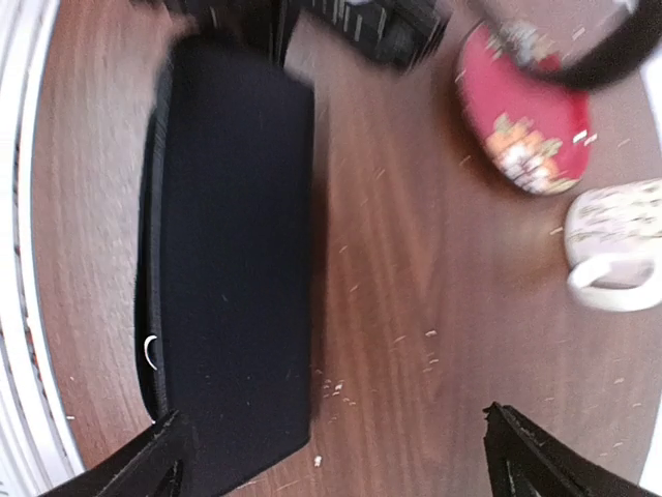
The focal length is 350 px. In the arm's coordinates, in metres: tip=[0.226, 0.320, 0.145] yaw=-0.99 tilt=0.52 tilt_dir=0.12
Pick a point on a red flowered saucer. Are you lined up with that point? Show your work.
Red flowered saucer: at (530, 123)
Spot straight below the gripper: (296, 352)
Gap right in the picture ≈ 0.199 m
Gap up in the picture ≈ 0.163 m
Picture right, in the arm's axes = (cos(yaw), sin(yaw)) = (cos(-0.99), sin(-0.99)) = (0.549, -0.836)
Picture up, in the arm's axes = (-sin(yaw), cos(yaw)) = (0.836, 0.549)
Move = gap right · picture right + gap up · picture up = 0.199 · (0.549, -0.836) + 0.163 · (0.836, 0.549) = (0.246, -0.077) m
Goal = tip + move = (0.226, 0.320) + (0.246, -0.077) = (0.472, 0.243) m
Length of the move = √(0.246² + (-0.077)²) = 0.258 m
Lined up (within 0.02 m)? 0.258 ≥ 0.02, so no
